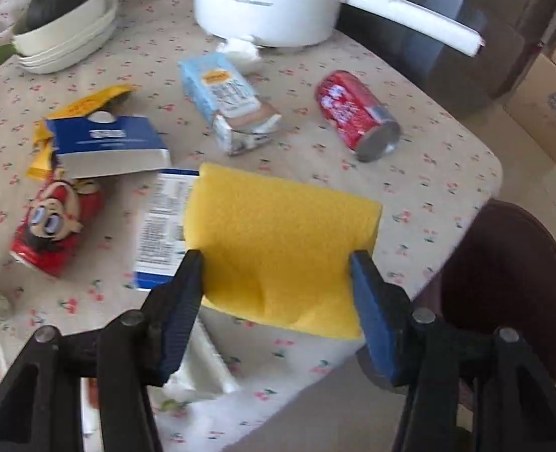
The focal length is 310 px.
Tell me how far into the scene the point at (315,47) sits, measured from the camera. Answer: 15.1 in
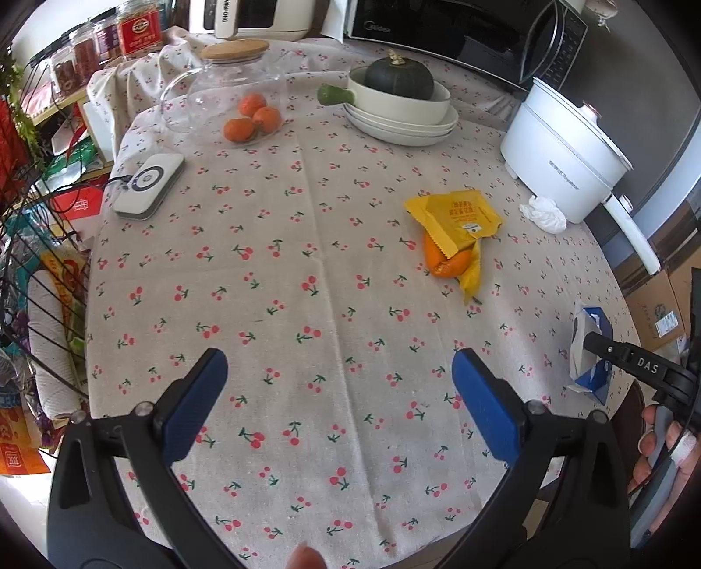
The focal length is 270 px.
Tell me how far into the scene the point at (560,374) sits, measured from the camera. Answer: 7.5 in
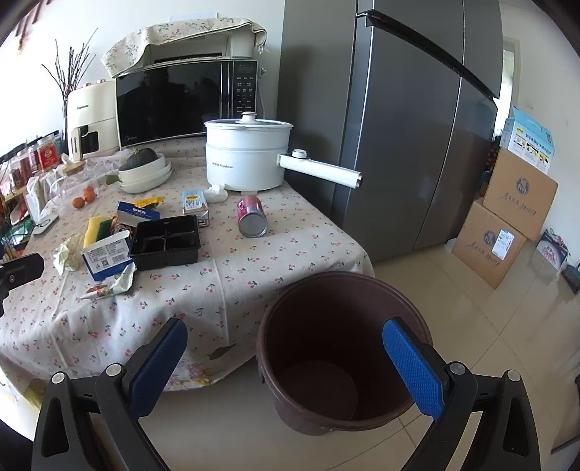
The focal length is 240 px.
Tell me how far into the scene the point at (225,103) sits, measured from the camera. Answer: 24.7 in
